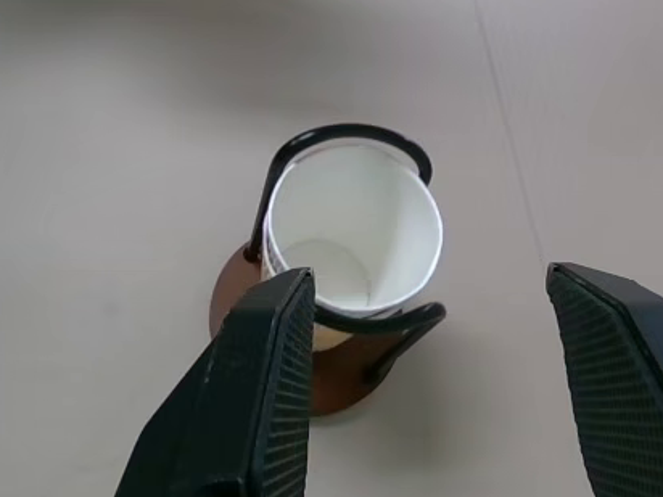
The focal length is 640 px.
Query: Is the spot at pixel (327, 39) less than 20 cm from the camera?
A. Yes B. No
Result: B. No
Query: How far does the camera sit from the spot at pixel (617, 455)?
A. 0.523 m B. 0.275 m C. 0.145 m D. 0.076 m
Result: D. 0.076 m
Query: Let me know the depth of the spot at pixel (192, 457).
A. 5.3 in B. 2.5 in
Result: B. 2.5 in
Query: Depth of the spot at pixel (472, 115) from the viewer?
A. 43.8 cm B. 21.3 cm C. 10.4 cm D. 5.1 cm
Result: A. 43.8 cm
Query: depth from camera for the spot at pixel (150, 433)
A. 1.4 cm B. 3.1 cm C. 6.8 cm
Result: C. 6.8 cm
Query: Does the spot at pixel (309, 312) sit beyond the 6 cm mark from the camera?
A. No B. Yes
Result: B. Yes
